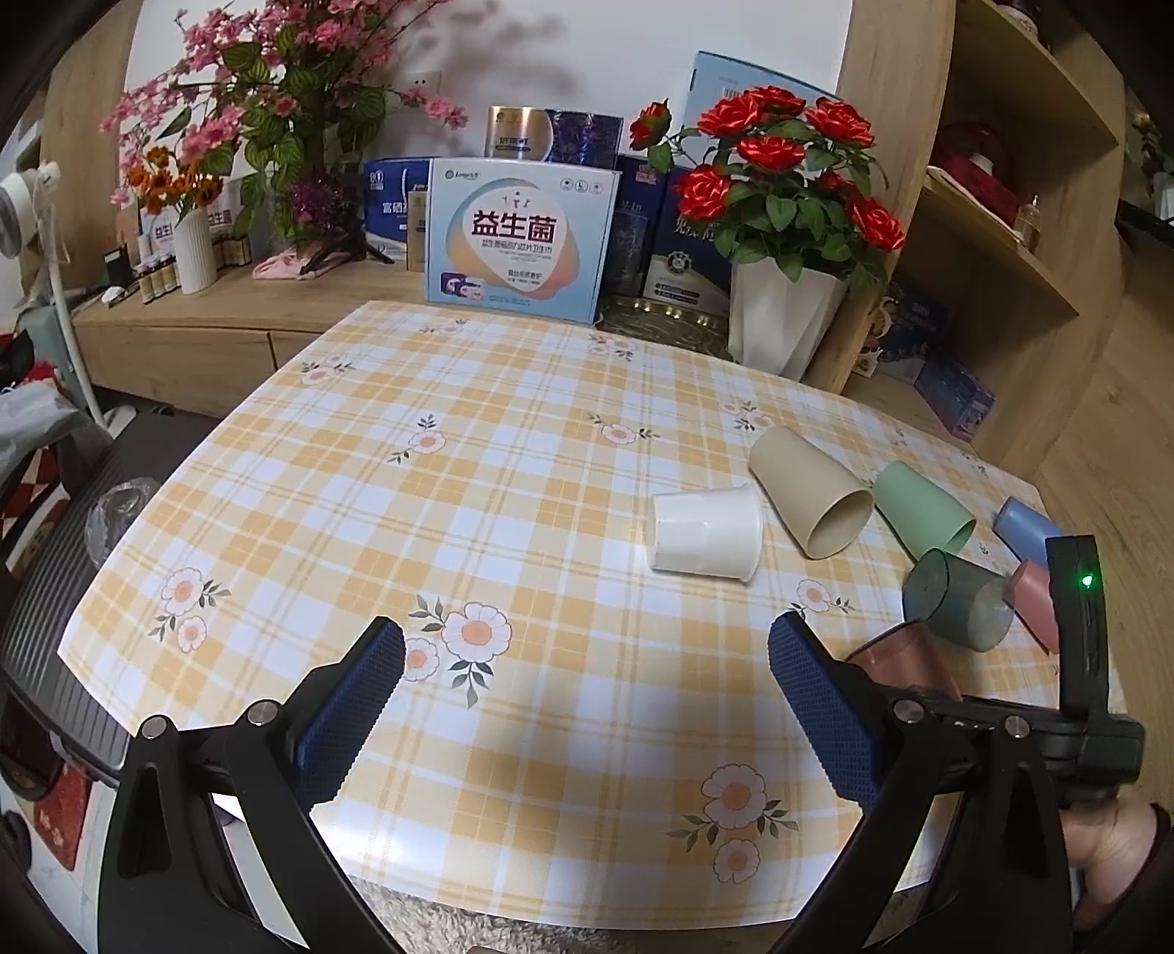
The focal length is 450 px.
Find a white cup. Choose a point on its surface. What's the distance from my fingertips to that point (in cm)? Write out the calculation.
Where the fingertips would meet: at (583, 605), depth ≈ 13.1 cm
White cup: at (698, 531), depth ≈ 26.8 cm
Ahead = object depth - fingertip depth = 26.8 - 13.1 = 13.7 cm
Right of the fingertips ≈ 7.0 cm
Down from the fingertips ≈ -0.8 cm
Total distance = √(ahead² + right² + down²) = √(13.7² + 7.0² + (-0.8)²) = 15.4 cm
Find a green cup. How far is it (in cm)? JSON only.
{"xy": [923, 514], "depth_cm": 32.4}
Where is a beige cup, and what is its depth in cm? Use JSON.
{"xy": [821, 501], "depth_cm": 29.6}
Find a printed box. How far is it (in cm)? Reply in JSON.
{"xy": [515, 233], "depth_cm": 56.8}
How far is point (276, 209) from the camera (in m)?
0.640
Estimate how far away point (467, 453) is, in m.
0.356
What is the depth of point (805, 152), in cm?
33.1
